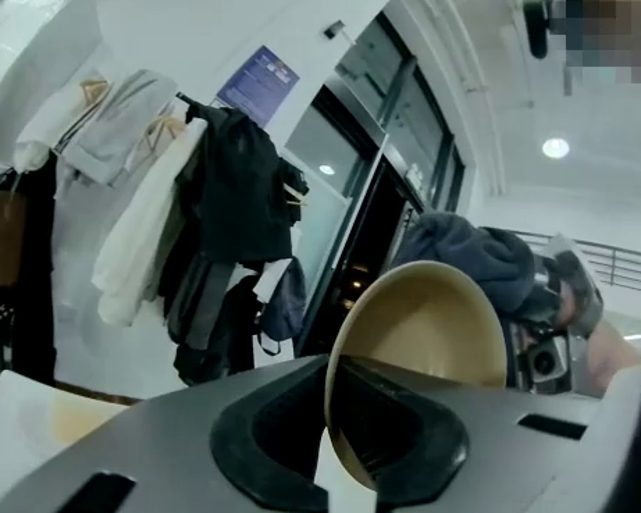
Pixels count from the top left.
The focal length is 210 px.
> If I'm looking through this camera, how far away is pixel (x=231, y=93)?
0.826 m.
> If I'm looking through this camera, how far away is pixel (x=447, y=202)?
3.594 m.
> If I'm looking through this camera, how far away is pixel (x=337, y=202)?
1.895 m.
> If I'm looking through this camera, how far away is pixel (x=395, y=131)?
2.287 m.
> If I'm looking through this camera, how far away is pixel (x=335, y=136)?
1.824 m.
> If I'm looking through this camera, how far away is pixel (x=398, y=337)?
0.126 m.
